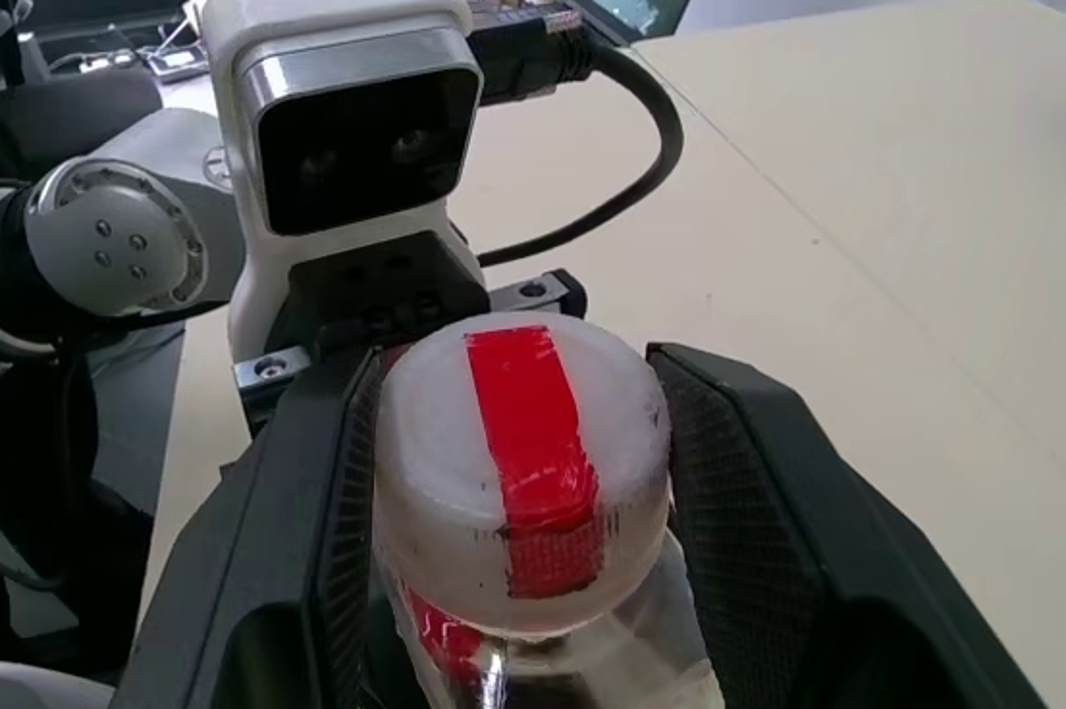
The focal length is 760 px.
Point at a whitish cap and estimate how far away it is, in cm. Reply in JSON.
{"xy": [517, 455], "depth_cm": 8.6}
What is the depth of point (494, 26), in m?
0.139
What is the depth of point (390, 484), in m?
0.088
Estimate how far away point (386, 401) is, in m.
0.095
